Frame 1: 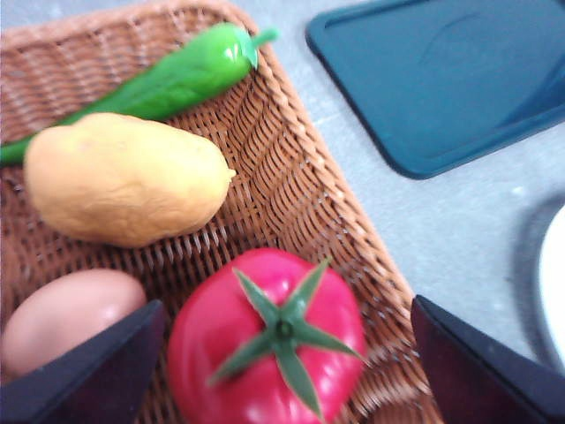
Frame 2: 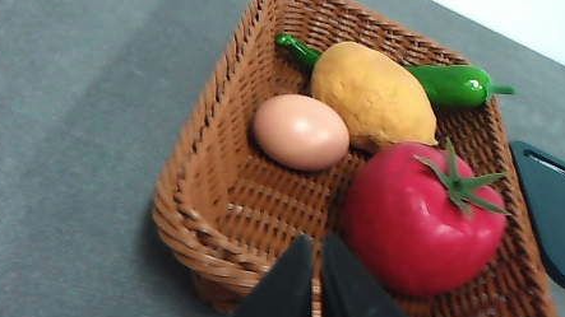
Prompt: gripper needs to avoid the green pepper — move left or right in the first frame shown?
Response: right

